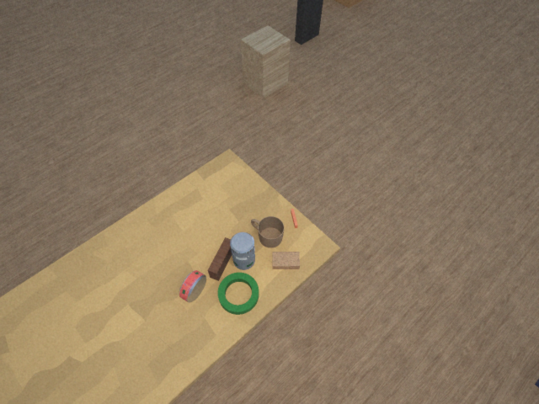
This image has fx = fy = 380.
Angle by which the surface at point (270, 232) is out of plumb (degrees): 89°
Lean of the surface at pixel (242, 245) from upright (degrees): 90°
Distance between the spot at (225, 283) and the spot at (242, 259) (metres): 0.09 m
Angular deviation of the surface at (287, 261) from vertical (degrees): 88°
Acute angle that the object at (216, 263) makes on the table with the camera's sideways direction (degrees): 68°
